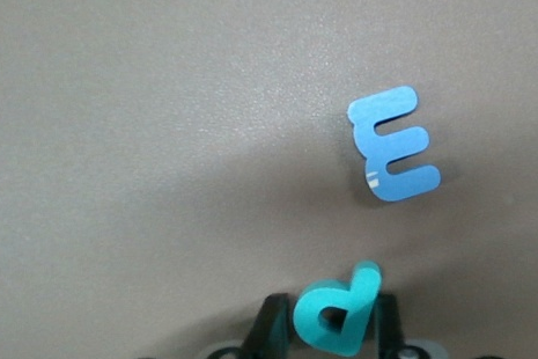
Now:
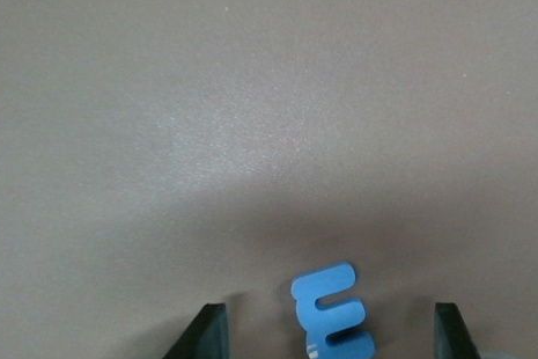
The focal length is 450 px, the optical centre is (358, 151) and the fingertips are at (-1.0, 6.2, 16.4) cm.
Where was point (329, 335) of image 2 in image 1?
[389, 162]
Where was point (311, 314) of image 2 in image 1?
[370, 139]
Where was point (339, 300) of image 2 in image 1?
[401, 127]
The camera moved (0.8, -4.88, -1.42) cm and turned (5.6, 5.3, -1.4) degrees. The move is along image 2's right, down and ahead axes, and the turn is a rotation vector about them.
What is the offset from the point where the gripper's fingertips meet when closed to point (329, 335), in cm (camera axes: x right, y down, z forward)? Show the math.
In image 1: (389, 162)
Lens distortion: small
Without the rotation = (389, 162) rotated by (-5.6, -5.3, 1.4) degrees = (347, 206)
Disparity in y = 206 - 335 = -129 px
Pixels from centre = 206 - 151 = 55 px
Depth = (focal length * move down - pixels from centre * move ahead) / disparity = (450 * (-4.88) - 55 * (-1.42)) / (-129) = (-2196 - (-78.1)) / (-129) = -2117.9 / (-129) = 16.4 cm
Right of the camera = (x - centre x) * depth / focal length = (329 - 358) * 16.4 / 450 = -1.1 cm
Down from the camera = (y - centre y) * depth / focal length = (335 - 151) * 16.4 / 450 = 6.7 cm
From the fingertips = (right, down, depth) - fingertips = (-1.1, 6.7, 16.4) - (-1.0, 6.2, 16.4) = (-0.1, 0.5, 0.0) cm
If I closed now, would that point be between the fingertips? yes
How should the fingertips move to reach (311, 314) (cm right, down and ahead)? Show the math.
In image 1: (370, 139)
Lens distortion: small
Without the rotation = (370, 139) rotated by (-5.6, -5.3, 1.4) degrees = (328, 183)
Disparity in y = 183 - 314 = -131 px
Pixels from centre = 183 - 151 = 32 px
Depth = (focal length * move down - pixels from centre * move ahead) / disparity = (450 * (-4.88) - 32 * (-1.42)) / (-131) = (-2196 - (-45.44)) / (-131) = -2150.56 / (-131) = 16.4 cm
Right of the camera = (x - centre x) * depth / focal length = (311 - 358) * 16.4 / 450 = -1.7 cm
Down from the camera = (y - centre y) * depth / focal length = (314 - 151) * 16.4 / 450 = 5.9 cm
From the fingertips = (right, down, depth) - fingertips = (-1.7, 5.9, 16.4) - (-1.0, 6.2, 16.4) = (-0.7, -0.3, 0.0) cm
If I closed now, would that point be between the fingertips? yes
